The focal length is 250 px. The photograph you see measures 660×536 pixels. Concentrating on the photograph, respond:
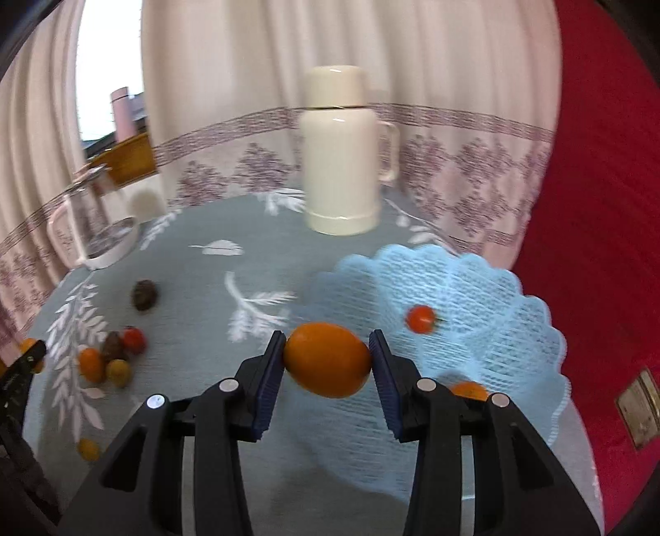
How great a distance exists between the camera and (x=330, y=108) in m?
0.284

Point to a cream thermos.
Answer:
[342,157]

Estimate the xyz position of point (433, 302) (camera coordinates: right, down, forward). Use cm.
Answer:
(10.4, 3.0, 23.3)

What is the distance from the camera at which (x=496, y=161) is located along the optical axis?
582 mm

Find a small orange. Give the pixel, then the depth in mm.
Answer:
(468,390), 139 mm

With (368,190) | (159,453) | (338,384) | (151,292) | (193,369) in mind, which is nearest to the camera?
(159,453)

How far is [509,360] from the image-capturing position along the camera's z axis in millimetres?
165

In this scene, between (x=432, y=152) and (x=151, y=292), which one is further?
(x=432, y=152)

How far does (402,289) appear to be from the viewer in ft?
0.783

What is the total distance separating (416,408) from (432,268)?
0.188 metres

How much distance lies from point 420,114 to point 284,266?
448 mm

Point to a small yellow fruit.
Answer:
(87, 448)

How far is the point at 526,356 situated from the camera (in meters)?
0.152

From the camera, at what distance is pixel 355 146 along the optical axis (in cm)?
30.4

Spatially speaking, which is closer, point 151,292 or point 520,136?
point 151,292

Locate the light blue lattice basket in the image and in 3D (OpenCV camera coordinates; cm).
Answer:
(507, 289), at (16.5, 1.6, 19.0)

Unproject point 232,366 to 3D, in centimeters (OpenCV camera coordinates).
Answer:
(-8.6, 8.6, 20.7)

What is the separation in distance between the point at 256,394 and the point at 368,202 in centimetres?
32.9

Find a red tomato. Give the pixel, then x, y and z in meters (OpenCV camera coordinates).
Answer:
[419,318], at (0.081, 0.041, 0.209)

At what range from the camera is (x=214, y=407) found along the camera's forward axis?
2.46 inches

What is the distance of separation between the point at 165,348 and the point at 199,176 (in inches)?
17.69

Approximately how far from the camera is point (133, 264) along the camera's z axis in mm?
358
